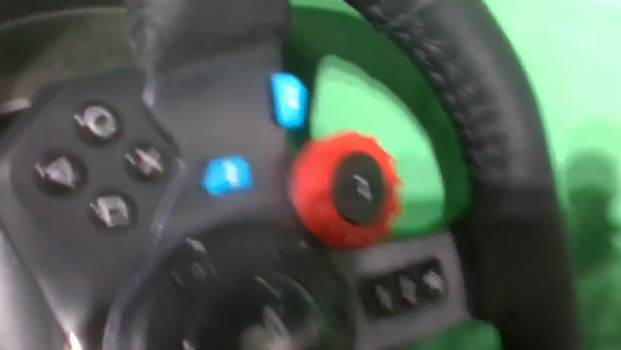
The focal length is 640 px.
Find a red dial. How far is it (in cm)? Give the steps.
Location: (344, 183)
Opposite edges: (330, 136), (361, 246)
Apparent span = sqrt((361 - 330)**2 + (246 - 136)**2) = 114 px
Physical span ~ 3.4 cm
Depth = focal length * physical span / apparent span = 640 * 3.4 / 114 = 19.1 cm
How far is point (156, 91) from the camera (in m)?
0.16
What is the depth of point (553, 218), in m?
0.24
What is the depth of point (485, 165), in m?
0.23
